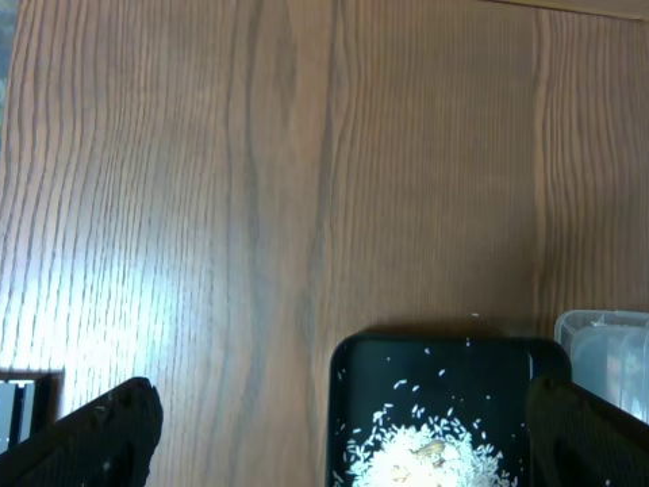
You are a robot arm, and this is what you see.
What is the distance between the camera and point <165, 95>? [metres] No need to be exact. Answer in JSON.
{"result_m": 0.37}
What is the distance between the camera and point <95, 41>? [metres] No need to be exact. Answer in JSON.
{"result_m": 0.37}
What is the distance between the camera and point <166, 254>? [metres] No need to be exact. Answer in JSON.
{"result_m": 0.36}
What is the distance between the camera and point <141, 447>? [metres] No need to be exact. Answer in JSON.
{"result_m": 0.09}
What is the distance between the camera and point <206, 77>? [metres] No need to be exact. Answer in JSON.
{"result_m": 0.37}
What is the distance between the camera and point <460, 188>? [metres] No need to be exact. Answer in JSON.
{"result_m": 0.38}
